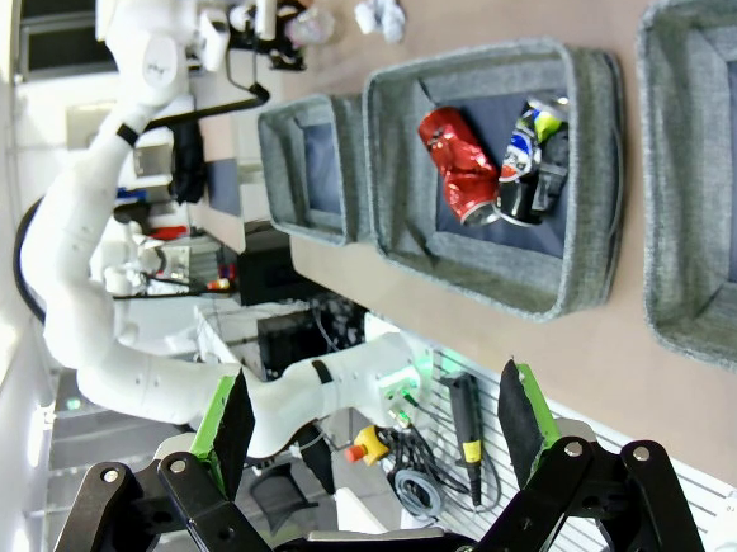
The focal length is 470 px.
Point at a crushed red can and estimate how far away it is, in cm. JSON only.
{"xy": [458, 155], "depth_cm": 45.8}
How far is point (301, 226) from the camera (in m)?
0.810
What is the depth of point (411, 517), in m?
0.955
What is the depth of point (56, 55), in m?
4.746
